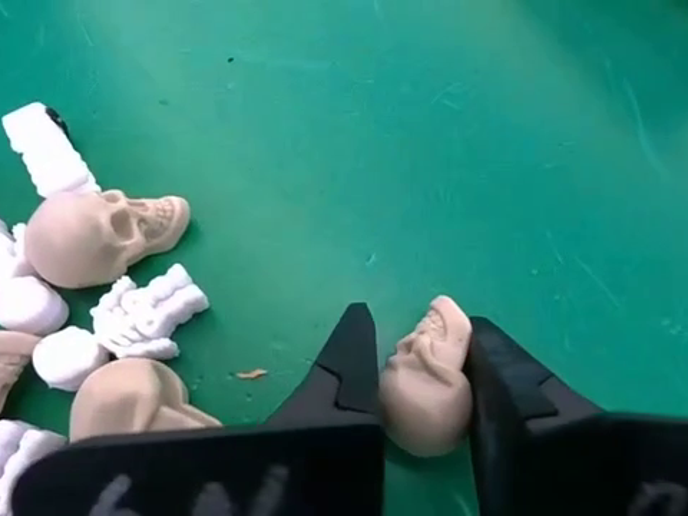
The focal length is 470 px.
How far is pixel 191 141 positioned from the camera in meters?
0.121

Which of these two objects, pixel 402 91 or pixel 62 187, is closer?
pixel 62 187

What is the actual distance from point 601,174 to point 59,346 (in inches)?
5.16

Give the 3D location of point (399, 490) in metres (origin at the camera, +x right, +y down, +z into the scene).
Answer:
(0.011, 0.047, 0.092)

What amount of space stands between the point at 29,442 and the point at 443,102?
0.120 m

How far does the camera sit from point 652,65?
13.6cm

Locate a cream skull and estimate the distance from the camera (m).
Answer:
[420,386], 0.085 m

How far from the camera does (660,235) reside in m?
0.112

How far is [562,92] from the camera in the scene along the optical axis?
0.131 meters

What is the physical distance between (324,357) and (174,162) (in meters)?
0.068

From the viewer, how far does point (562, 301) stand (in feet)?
0.344

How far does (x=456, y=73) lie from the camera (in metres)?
0.133

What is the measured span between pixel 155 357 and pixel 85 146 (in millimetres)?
60

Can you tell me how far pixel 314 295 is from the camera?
4.12 inches

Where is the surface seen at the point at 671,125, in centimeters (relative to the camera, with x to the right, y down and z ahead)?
(9.5, -3.8, 12.7)

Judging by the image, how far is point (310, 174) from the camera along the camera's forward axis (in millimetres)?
118

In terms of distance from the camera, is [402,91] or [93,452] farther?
[402,91]

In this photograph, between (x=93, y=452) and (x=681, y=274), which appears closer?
(x=93, y=452)

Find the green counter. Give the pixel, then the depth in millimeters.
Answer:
[604,171], 120 millimeters
